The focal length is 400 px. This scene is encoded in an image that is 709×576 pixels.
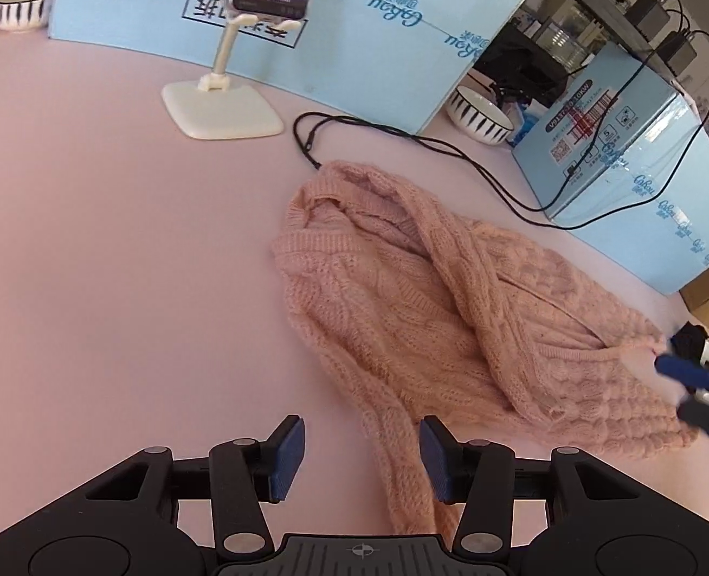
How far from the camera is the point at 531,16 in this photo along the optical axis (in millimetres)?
2654

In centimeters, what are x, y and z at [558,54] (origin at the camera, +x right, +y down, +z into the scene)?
(132.0, -158.9, 211.9)

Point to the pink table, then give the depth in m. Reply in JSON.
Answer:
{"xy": [93, 278], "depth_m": 0.191}

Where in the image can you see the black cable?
(418,142)

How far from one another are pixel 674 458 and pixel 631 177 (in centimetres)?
38.3

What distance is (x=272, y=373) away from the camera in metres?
0.21

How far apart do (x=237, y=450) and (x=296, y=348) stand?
0.439ft

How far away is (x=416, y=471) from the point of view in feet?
0.64

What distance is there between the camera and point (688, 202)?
18.77 inches

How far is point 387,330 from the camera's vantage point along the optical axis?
0.807ft

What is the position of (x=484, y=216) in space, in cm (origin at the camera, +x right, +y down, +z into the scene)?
(14.4, -8.2, 43.1)

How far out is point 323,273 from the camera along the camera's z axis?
238 millimetres

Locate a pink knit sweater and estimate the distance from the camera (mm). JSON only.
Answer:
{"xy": [451, 321], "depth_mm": 280}

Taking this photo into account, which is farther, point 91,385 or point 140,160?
point 140,160

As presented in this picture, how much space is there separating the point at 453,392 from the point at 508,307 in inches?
4.08

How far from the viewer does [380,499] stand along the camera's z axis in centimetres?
19.2

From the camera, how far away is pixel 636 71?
39.7cm

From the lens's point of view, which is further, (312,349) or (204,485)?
(312,349)

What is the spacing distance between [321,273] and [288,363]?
0.06m

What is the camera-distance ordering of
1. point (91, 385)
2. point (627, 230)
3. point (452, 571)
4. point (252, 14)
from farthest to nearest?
point (627, 230) → point (252, 14) → point (91, 385) → point (452, 571)
